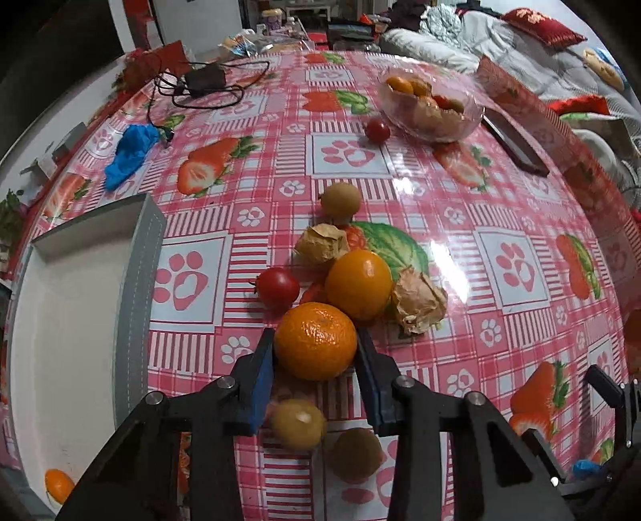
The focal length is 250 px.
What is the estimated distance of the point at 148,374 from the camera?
0.398 feet

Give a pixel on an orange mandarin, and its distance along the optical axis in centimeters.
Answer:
(315, 349), 9.6 centimeters

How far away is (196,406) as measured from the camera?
61 mm

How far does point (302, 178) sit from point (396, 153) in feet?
0.311

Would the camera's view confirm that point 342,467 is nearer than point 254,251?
Yes

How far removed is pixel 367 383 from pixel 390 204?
0.133 meters

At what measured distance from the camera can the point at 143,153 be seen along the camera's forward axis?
0.696ft

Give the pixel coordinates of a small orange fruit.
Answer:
(58, 485)

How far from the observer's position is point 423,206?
172 mm

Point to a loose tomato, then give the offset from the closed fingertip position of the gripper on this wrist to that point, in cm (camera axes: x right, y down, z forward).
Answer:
(377, 130), offset (5.9, -16.8, 6.6)

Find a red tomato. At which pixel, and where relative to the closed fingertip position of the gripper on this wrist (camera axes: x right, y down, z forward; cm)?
(277, 287), offset (-1.9, -2.8, -0.3)

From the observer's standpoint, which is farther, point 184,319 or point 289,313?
point 184,319

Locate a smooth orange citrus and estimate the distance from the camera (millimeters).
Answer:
[357,283], 116 millimeters

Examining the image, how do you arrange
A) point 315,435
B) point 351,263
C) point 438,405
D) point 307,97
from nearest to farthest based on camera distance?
1. point 438,405
2. point 315,435
3. point 351,263
4. point 307,97

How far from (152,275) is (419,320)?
6.78 inches

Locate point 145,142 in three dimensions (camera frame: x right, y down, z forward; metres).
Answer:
(-0.204, -0.158, 0.214)

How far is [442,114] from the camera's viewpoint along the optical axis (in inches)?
6.95

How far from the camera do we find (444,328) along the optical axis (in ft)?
0.428

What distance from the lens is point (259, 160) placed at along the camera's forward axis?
20.0cm

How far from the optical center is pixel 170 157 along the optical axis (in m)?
0.218

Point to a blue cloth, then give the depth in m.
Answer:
(130, 150), 0.219 m

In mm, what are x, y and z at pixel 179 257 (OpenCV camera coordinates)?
(-98, -12, 159)

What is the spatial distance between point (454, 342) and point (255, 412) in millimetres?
118
